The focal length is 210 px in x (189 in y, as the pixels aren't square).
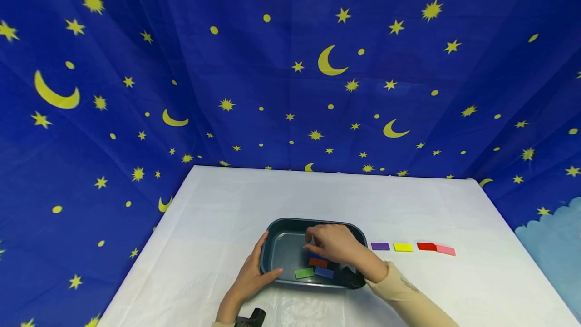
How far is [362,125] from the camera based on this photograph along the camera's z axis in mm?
607

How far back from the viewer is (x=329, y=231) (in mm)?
427

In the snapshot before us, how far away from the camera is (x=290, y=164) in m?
0.756

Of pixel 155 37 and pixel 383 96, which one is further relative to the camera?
pixel 383 96

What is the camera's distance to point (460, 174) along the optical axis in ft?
2.409

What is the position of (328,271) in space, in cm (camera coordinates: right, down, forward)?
(8.7, 28.8, 51.4)

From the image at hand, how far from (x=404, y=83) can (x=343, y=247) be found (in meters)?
0.431

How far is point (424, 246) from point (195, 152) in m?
0.762

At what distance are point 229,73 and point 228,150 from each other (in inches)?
10.90

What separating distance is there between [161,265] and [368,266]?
485 mm

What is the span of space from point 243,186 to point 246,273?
311 millimetres

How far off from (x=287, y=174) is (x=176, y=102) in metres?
0.414

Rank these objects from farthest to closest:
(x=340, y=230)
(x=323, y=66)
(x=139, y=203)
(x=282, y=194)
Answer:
(x=282, y=194), (x=139, y=203), (x=323, y=66), (x=340, y=230)

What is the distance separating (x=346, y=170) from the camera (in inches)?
29.76

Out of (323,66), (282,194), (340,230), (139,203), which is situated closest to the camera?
(340,230)

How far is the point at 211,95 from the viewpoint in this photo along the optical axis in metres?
0.540

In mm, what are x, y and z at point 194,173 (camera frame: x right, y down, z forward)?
(-344, 40, 758)

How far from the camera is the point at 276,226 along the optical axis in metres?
0.600

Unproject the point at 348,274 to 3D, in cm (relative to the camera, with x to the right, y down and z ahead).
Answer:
(11.9, 26.1, 45.5)

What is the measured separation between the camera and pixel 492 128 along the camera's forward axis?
0.593m

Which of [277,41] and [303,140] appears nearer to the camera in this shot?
[277,41]

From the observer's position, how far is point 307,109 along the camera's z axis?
587mm

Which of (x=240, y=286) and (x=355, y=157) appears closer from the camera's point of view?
(x=240, y=286)
